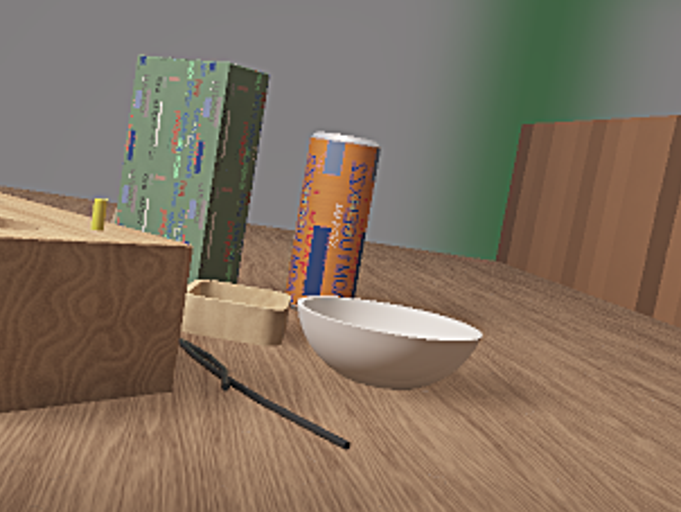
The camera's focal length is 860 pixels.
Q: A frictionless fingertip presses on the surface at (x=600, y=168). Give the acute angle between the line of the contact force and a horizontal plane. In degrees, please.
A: 0 deg
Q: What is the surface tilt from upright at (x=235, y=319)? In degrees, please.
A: 0 deg
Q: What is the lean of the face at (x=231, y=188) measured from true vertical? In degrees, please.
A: 0 deg
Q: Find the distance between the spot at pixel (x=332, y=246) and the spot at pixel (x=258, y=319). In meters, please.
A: 0.141 m
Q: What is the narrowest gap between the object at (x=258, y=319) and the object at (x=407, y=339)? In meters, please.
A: 0.022 m
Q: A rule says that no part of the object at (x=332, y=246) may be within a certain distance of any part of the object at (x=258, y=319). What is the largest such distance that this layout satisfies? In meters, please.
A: 0.061 m
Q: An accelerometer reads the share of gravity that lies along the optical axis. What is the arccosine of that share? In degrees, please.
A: 84 deg
